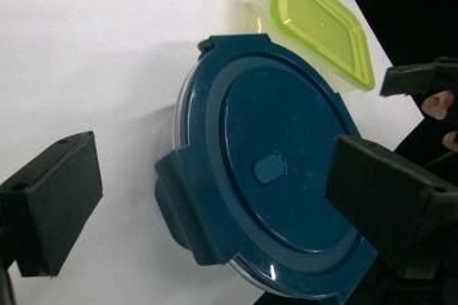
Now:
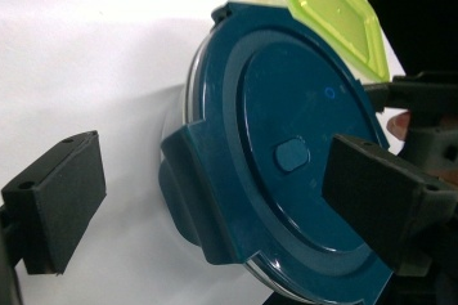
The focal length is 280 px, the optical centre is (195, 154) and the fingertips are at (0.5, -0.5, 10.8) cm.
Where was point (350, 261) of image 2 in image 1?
[327, 260]
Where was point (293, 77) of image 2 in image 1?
[272, 98]
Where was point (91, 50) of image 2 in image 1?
[94, 79]
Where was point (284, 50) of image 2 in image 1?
[264, 73]
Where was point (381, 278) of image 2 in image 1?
[357, 273]
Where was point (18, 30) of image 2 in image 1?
[31, 67]
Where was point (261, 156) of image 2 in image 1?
[241, 172]
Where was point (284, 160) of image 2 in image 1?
[262, 174]
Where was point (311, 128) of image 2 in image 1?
[289, 143]
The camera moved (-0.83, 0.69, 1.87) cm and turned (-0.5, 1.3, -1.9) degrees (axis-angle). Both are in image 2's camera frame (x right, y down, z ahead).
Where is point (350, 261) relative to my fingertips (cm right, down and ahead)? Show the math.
Match in image 1: (327, 260)
Lens distortion: small
With the camera's turn undone = (327, 260) rotated by (0.5, -1.3, 1.9) degrees = (315, 260)
Shift in x = 315 − 350 = -35 px
Pixels from centre = 315 − 195 = 120 px
Depth = (focal length × move right − pixels from centre × move ahead) / shift = (280 × (-0.83) − 120 × 1.87) / (-35) = (-232.4 − 224.4) / (-35) = -456.8 / (-35) = 13.1 cm
Right of the camera = (x − centre x) × depth / focal length = (350 − 195) × 13.1 / 280 = 7.3 cm
Down from the camera = (y − centre y) × depth / focal length = (261 − 154) × 13.1 / 280 = 5.0 cm
From the fingertips = (right, down, depth) − fingertips = (7.3, 5.0, 13.1) − (0.5, -0.5, 10.8) = (6.8, 5.5, 2.3) cm
Between the fingers? no
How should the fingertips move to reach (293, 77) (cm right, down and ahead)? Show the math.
Match in image 1: (272, 98)
Lens distortion: small
With the camera's turn undone = (272, 98) rotated by (0.5, -1.3, 1.9) degrees = (267, 98)
Shift in x = 267 − 293 = -26 px
Pixels from centre = 267 − 195 = 72 px
Depth = (focal length × move right − pixels from centre × move ahead) / shift = (280 × (-0.83) − 72 × 1.87) / (-26) = (-232.4 − 134.64) / (-26) = -367.04 / (-26) = 14.1 cm
Right of the camera = (x − centre x) × depth / focal length = (293 − 195) × 14.1 / 280 = 4.9 cm
Down from the camera = (y − centre y) × depth / focal length = (77 − 154) × 14.1 / 280 = -3.9 cm
From the fingertips = (right, down, depth) − fingertips = (4.9, -3.9, 14.1) − (0.5, -0.5, 10.8) = (4.4, -3.4, 3.3) cm
Between the fingers? no
